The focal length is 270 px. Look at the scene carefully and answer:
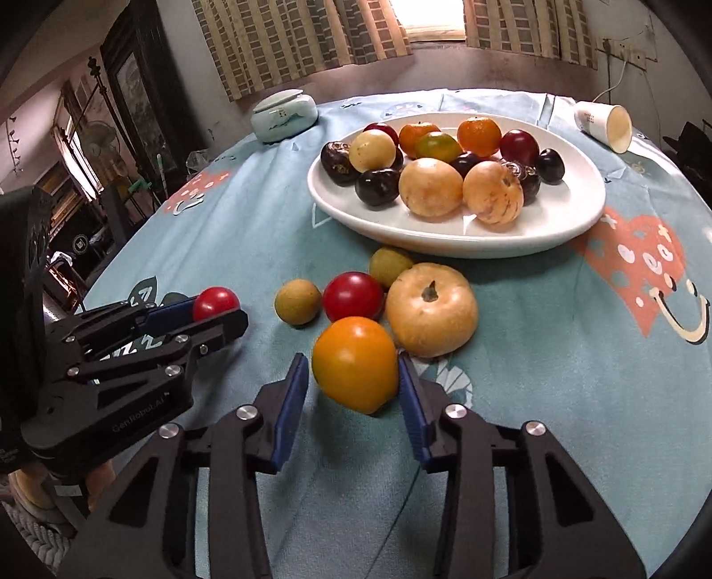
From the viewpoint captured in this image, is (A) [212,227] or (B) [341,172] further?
(A) [212,227]

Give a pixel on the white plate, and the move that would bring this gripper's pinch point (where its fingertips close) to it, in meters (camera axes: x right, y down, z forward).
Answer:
[573, 209], offset (0.165, -0.097, 0.019)

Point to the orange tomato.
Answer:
[353, 364]

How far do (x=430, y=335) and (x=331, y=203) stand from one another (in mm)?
130

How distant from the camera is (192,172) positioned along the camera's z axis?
3.297 feet

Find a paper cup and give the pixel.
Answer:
(605, 125)

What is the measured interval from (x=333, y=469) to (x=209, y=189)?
1.439ft

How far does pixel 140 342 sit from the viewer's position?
0.188m

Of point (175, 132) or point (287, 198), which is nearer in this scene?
point (287, 198)

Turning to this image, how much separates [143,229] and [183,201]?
93 mm

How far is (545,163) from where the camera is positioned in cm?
17.2

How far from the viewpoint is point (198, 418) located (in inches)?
5.20

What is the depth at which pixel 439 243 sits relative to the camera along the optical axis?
0.127 metres

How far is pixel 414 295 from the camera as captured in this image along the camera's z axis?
4.82 inches

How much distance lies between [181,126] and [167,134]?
95 millimetres

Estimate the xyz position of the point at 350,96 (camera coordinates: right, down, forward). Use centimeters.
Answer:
(-0.7, -81.3, 93.7)

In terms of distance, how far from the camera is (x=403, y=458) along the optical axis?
0.100 meters

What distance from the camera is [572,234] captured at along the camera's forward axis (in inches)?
4.27

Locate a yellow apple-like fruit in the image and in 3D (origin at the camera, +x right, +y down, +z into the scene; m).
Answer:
(430,309), at (0.034, 0.008, 0.114)

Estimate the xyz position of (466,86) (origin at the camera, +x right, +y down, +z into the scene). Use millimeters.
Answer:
(423, -757, 740)

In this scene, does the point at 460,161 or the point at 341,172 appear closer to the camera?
the point at 460,161
